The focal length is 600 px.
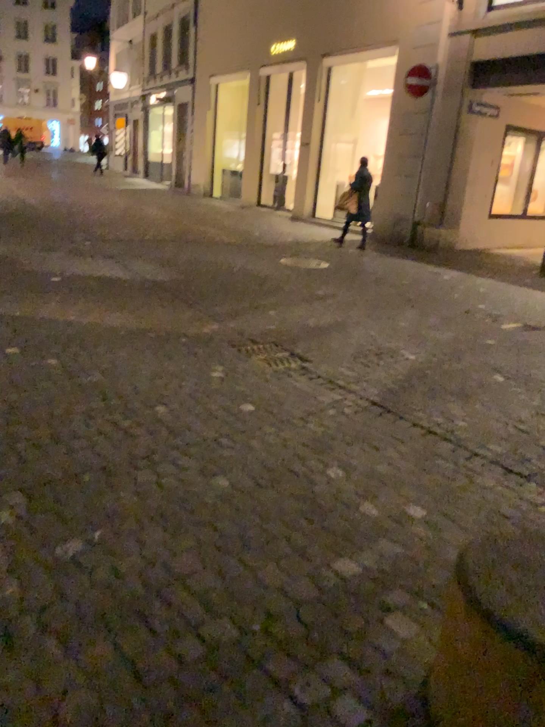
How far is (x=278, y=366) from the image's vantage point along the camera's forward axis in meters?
4.13

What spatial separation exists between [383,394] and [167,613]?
7.58ft

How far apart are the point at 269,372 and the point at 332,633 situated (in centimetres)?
239

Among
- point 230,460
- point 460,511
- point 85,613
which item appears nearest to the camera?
point 85,613

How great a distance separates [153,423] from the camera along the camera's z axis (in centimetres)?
304

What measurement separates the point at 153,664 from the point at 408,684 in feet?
2.19

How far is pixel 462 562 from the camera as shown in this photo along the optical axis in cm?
143

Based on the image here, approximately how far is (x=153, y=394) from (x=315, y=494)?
1.29m

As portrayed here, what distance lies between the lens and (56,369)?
11.9 ft

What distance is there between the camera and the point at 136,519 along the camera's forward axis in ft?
7.23

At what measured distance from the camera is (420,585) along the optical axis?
1979mm

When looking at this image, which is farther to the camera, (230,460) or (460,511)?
(230,460)

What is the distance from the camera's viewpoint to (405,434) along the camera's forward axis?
3.22m

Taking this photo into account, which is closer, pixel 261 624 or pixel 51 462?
pixel 261 624

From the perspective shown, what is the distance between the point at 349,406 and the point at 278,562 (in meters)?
1.63

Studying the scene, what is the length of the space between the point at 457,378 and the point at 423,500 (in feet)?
5.79

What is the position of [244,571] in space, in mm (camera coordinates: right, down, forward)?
(-89, 705, 1968)

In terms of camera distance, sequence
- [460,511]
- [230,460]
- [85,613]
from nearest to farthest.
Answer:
[85,613] < [460,511] < [230,460]

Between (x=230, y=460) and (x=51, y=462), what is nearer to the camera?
(x=51, y=462)

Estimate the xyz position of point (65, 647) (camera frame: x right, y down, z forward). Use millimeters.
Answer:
(-549, 778, 1601)

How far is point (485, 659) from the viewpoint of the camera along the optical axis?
129 centimetres

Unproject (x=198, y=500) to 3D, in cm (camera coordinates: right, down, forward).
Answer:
(-29, 57, 237)

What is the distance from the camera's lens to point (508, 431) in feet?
10.9
